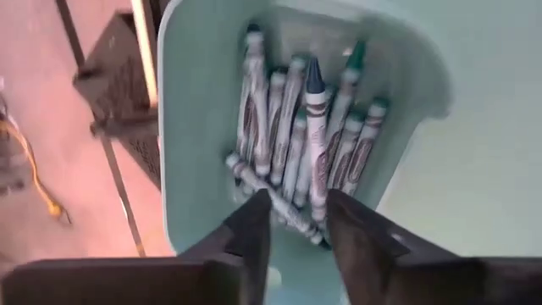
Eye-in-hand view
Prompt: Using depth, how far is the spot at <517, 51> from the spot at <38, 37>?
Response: approx 170.7 centimetres

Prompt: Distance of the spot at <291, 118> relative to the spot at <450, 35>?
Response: Estimated: 7.8 centimetres.

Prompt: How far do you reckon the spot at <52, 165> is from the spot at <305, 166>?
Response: Roughly 202.7 centimetres in a straight line.

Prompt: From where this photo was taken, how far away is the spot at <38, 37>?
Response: Its depth is about 124.4 centimetres.

